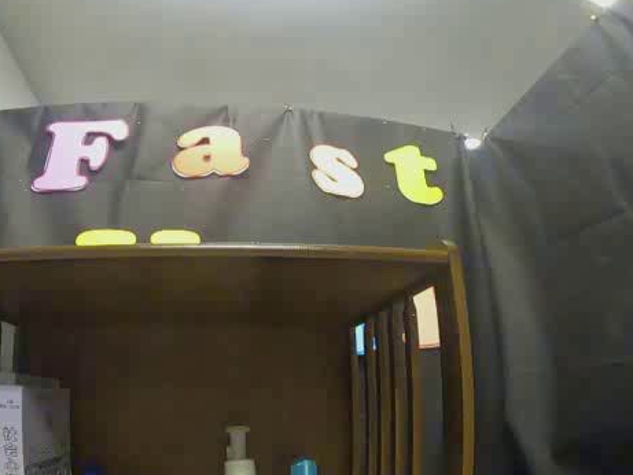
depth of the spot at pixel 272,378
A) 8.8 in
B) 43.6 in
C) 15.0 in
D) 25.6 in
D) 25.6 in

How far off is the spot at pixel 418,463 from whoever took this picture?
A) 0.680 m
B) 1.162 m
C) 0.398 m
C) 0.398 m

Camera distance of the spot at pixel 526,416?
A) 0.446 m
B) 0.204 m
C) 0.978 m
C) 0.978 m

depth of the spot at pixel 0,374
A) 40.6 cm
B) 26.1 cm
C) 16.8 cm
A) 40.6 cm

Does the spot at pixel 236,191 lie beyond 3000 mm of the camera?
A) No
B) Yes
A) No

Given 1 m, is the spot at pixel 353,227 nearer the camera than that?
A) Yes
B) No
B) No

